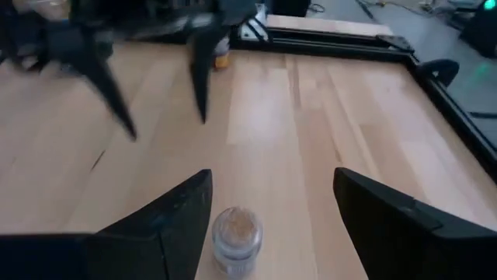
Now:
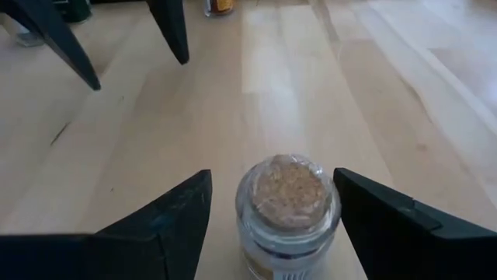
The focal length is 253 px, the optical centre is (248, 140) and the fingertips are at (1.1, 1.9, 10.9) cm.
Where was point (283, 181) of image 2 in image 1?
[236, 223]
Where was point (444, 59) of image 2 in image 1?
[368, 134]
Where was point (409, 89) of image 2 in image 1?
[337, 154]
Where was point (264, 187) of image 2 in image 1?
[228, 225]
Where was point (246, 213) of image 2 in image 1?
[216, 237]
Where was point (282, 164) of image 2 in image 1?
[238, 214]
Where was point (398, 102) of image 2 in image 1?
[327, 164]
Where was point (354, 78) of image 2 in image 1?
[303, 141]
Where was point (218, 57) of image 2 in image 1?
[213, 109]
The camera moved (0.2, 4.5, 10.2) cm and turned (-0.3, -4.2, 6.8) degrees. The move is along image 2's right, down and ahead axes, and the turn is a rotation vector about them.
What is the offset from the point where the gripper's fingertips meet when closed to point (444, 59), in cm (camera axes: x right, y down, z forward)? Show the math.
Same point in image 1: (368, 134)
Lens distortion: small
With the camera's turn undone = (368, 134) rotated by (0.3, 4.2, -6.8) degrees = (390, 117)
Shift in y = 117 - 59 = 58 px
Pixels from centre = 117 - 140 = -23 px
Depth = (focal length * move down - pixels from centre * move ahead) / shift = (253 * 4.5 - (-23) * 10.2) / 58 = (1138.5 - (-234.6)) / 58 = 1373.1 / 58 = 23.7 cm
Right of the camera: about 18.6 cm
Down from the camera: about -7.7 cm
From the fingertips = (right, down, depth) - fingertips = (18.6, -7.7, 23.7) - (1.1, 1.9, 10.9) = (17.5, -9.6, 12.8) cm
Would closing now pinch that exact spot? no
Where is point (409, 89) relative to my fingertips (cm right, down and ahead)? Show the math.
Same point in image 1: (337, 154)
Lens distortion: small
With the camera's turn undone = (337, 154) rotated by (0.3, 4.2, -6.8) degrees = (359, 141)
Shift in y = 141 - 89 = 52 px
Pixels from centre = 141 - 140 = 1 px
Depth = (focal length * move down - pixels from centre * move ahead) / shift = (253 * 4.5 - 1 * 10.2) / 52 = (1138.5 - 10.2) / 52 = 1128.3 / 52 = 21.7 cm
Right of the camera: about 14.0 cm
Down from the camera: about -4.5 cm
From the fingertips = (right, down, depth) - fingertips = (14.0, -4.5, 21.7) - (1.1, 1.9, 10.9) = (12.9, -6.4, 10.8) cm
Would closing now pinch that exact spot? no
